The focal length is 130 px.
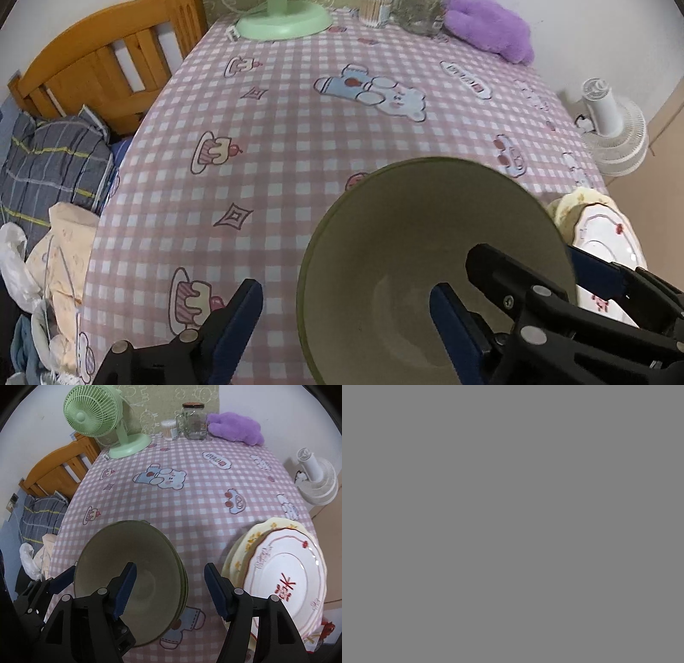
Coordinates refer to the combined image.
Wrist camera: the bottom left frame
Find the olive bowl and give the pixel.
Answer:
(153, 574)

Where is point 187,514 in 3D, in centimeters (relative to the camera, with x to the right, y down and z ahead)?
(3.4, -3.2, 24.7)

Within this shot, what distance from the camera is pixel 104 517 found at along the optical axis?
27.3 cm

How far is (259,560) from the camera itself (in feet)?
0.457

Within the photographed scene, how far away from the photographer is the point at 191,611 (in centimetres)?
17.2

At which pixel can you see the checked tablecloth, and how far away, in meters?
[192, 487], 0.275 meters

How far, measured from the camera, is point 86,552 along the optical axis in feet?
0.439

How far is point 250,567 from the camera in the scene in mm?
135

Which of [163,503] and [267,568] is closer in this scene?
[267,568]

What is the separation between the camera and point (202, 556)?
20.9cm

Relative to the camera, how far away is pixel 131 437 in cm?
41.8

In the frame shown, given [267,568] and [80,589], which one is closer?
[80,589]

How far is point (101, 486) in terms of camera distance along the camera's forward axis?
0.325 m

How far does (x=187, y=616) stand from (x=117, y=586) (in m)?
0.143

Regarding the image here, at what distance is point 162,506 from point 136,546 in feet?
0.469

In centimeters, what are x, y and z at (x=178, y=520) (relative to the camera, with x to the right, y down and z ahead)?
(1.6, -2.1, 24.4)

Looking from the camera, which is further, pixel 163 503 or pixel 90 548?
pixel 163 503

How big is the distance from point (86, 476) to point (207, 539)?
445 millimetres

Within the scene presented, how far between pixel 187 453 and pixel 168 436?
0.400 ft
